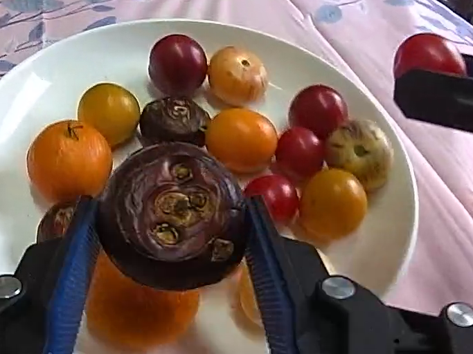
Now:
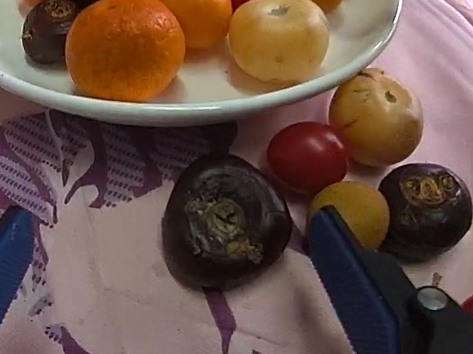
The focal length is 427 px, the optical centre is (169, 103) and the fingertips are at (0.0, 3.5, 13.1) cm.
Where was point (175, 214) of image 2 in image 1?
out of view
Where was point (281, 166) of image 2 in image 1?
out of view
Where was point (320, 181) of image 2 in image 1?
out of view
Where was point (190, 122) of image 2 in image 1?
out of view
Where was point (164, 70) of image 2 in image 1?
[172, 331]
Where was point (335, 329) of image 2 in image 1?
out of view
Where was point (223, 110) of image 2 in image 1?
out of view
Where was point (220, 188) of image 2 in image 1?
out of view
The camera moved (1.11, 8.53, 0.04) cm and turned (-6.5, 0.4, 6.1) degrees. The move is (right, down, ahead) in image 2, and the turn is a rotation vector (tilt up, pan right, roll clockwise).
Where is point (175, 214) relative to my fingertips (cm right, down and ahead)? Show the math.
In image 1: out of view, so can't triangulate
Depth ≈ 13.6 cm
Right of the camera = (x − centre x) × depth / focal length = (175 − 169) × 13.6 / 427 = 0.2 cm
Down from the camera = (y − centre y) × depth / focal length = (214 − 103) × 13.6 / 427 = 3.5 cm
From the fingertips = (right, down, depth) − fingertips = (0.2, 3.5, 13.6) − (0.0, 3.5, 13.1) = (0.2, 0.0, 0.5) cm
Between the fingers? yes
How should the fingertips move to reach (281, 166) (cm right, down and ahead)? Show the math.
In image 1: out of view, so can't triangulate
Depth ≈ 15.0 cm
Right of the camera ≈ 4.1 cm
Down from the camera ≈ 2.3 cm
From the fingertips = (right, down, depth) − fingertips = (4.1, 2.3, 15.0) − (0.0, 3.5, 13.1) = (4.1, -1.2, 1.9) cm
Between the fingers? no
